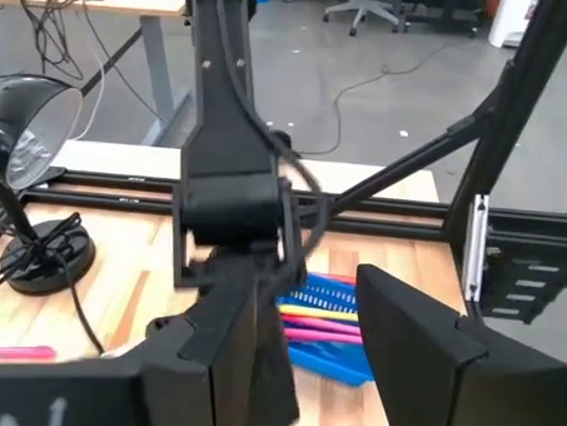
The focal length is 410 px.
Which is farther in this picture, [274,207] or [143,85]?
[143,85]

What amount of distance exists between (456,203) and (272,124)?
1923 mm

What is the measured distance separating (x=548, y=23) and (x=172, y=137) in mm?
2116

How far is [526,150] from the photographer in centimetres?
240.5

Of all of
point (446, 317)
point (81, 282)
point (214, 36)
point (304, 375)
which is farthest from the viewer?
point (81, 282)

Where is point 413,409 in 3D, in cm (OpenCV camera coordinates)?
(2.4, 3.6, 7.5)

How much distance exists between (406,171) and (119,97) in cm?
247.4

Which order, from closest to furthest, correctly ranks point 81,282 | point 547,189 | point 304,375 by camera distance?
1. point 304,375
2. point 81,282
3. point 547,189

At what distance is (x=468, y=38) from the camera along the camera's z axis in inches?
140.45

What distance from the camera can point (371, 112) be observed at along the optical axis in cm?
263.3

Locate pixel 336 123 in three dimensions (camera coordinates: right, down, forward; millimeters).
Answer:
(322, -553, 2518)

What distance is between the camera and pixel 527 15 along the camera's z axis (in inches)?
126.23

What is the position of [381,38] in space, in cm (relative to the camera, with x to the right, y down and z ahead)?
(83.5, -150.1, 350.1)

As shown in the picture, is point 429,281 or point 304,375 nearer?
point 304,375

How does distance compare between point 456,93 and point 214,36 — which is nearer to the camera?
point 214,36

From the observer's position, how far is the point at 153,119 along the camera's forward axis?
7.924ft

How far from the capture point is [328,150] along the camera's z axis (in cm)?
230.9

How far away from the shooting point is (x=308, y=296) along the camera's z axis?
0.557 metres

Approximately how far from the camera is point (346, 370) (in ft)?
1.518

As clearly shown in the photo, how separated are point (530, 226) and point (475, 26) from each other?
3.605m

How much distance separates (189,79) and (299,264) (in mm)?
2711

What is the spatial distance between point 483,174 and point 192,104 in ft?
7.493

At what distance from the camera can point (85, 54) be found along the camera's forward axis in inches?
115.09
